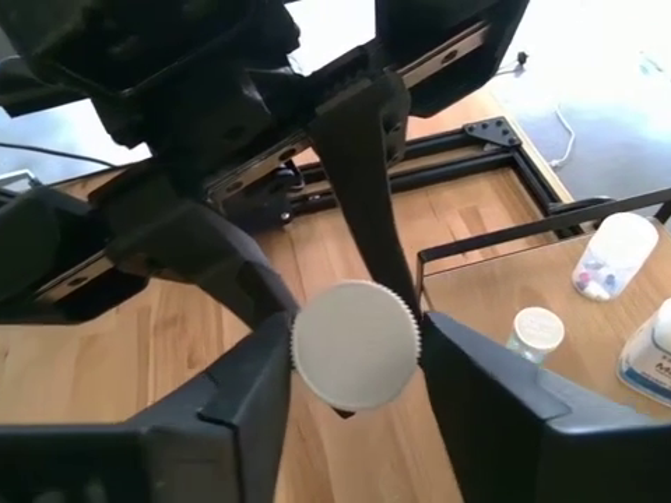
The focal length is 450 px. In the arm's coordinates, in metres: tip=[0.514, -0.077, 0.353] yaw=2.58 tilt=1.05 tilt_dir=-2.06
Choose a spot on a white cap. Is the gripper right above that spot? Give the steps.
White cap: at (354, 347)
Going straight down, the gripper lands at: (364, 328)
Gap right in the picture ≈ -0.002 m
Gap up in the picture ≈ -0.008 m
Picture right, in the arm's axes = (cos(yaw), sin(yaw)) = (cos(2.58), sin(2.58)) = (-0.846, 0.533)
Picture up, in the arm's axes = (-sin(yaw), cos(yaw)) = (-0.533, -0.846)
Move = gap right × picture right + gap up × picture up = -0.002 × (-0.846, 0.533) + (-0.008) × (-0.533, -0.846) = (0.006, 0.006) m
Goal = tip + move = (0.514, -0.077) + (0.006, 0.006) = (0.520, -0.071) m
Length of the move = √(0.006² + 0.006²) = 0.008 m
Lined up (within 0.02 m)? 0.008 < 0.02, so yes
